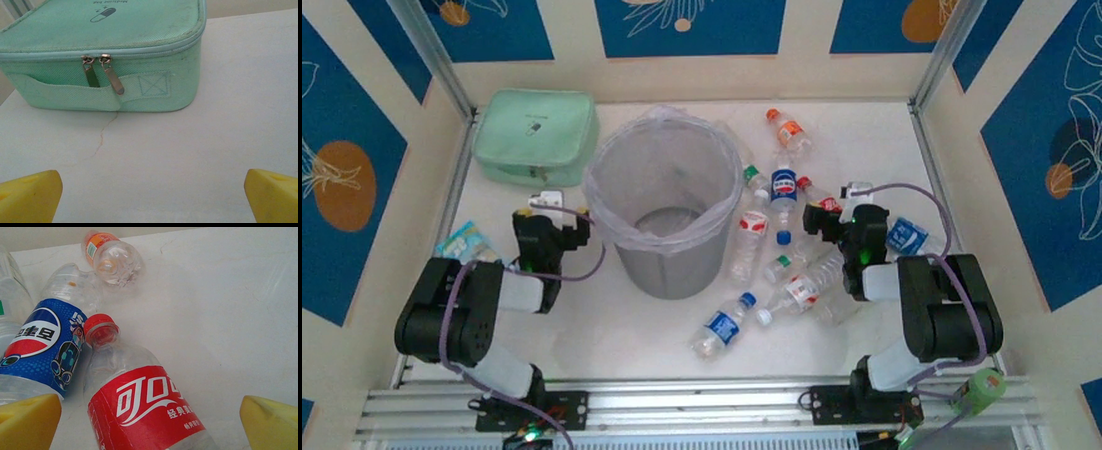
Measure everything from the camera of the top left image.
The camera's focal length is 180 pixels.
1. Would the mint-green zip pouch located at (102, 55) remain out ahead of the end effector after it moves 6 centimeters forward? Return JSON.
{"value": true}
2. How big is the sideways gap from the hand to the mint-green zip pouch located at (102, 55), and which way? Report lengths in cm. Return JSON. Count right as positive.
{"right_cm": -4.4}
